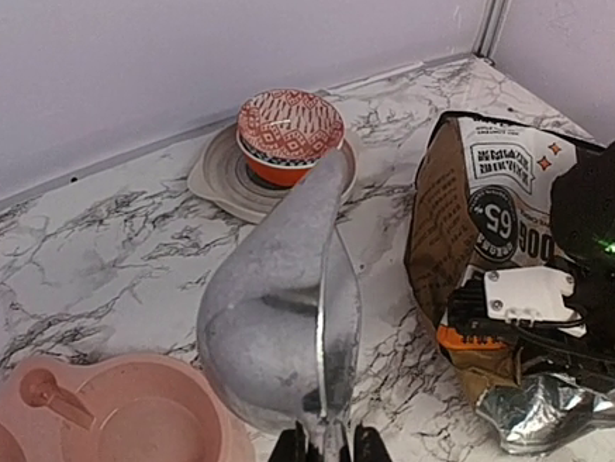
- What's the straight distance from the spot at (151, 110) over to the spot at (460, 90) in cm?
- 49.7 cm
- What's the straight distance from the spot at (189, 4) over to the spot at (6, 141) in cm?
- 27.8 cm
- What's the straight distance from the spot at (387, 442) over to the spot at (497, 195) in cm?
- 22.7 cm
- Distance of the spot at (87, 286) from the lens in cm?
- 44.8 cm
- Of the two, the spot at (151, 110) and the spot at (497, 195), which is closest to the camera?
- The spot at (497, 195)
